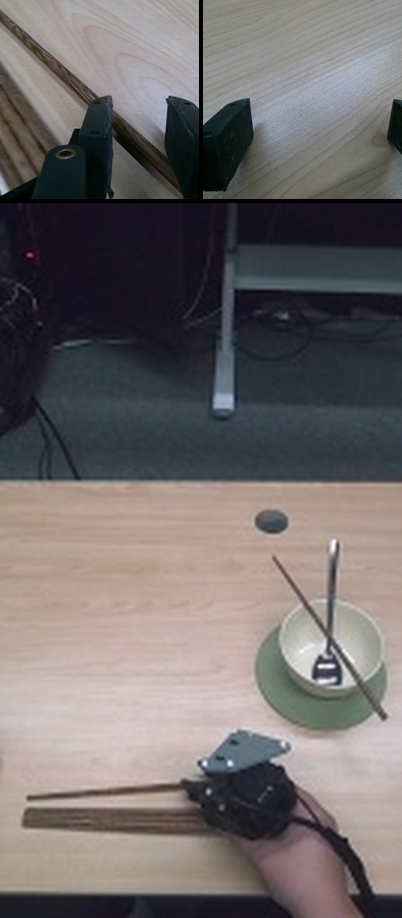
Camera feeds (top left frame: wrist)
What's the range from the camera to the single chopstick located at x=69, y=84?
[A] 13.0 cm [B] 25.3 cm [C] 48.9 cm

A

What's the range from the camera to the spot at x=102, y=60?
[A] 13.6 cm [B] 8.6 cm

A

What's the range from the camera to the spot at x=87, y=37?
[A] 14.6 cm [B] 29.2 cm [C] 116.5 cm [D] 58.3 cm

A

What's the range from the camera to the spot at x=157, y=112?
[A] 6.4 cm [B] 20.9 cm [C] 11.6 cm [D] 37.6 cm

C

What's the range from the camera to the spot at x=170, y=126?
[A] 4.6 cm [B] 8.7 cm

B

